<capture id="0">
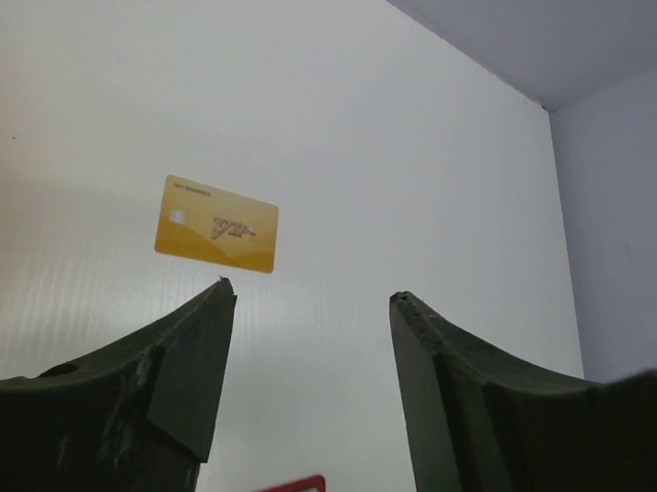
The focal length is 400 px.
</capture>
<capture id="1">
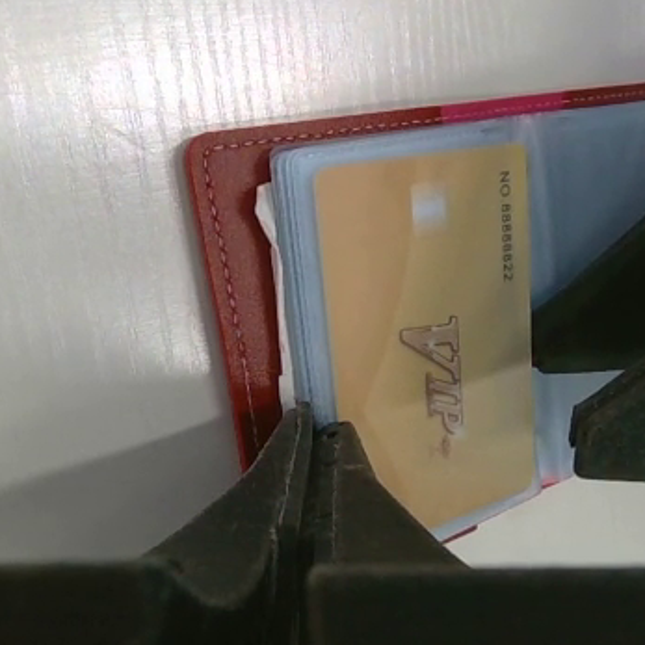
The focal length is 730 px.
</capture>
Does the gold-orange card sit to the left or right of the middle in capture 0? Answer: left
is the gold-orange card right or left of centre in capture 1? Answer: right
